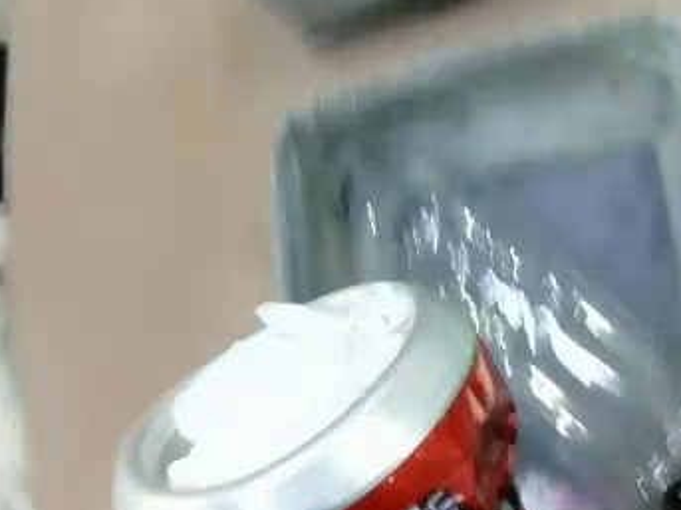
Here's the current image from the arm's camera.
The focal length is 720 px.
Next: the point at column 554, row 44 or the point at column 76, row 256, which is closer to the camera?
the point at column 554, row 44

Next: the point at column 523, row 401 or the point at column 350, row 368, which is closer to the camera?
the point at column 350, row 368

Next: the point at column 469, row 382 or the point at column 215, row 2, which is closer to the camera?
the point at column 469, row 382

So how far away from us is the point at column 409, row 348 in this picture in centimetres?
9.5 cm

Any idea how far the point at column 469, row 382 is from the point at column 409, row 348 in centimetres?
0.9 cm

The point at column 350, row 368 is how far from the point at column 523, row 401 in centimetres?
31.1 cm

